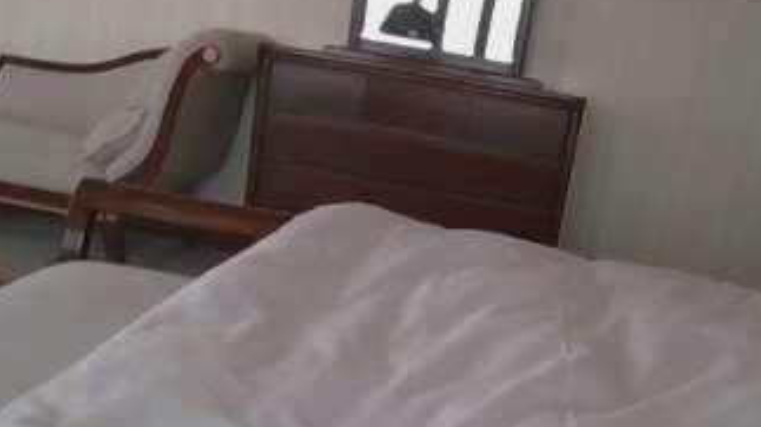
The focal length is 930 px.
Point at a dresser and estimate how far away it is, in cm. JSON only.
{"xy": [427, 142], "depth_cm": 323.2}
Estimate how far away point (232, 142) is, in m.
3.470
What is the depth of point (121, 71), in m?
3.568
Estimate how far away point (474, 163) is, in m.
3.239
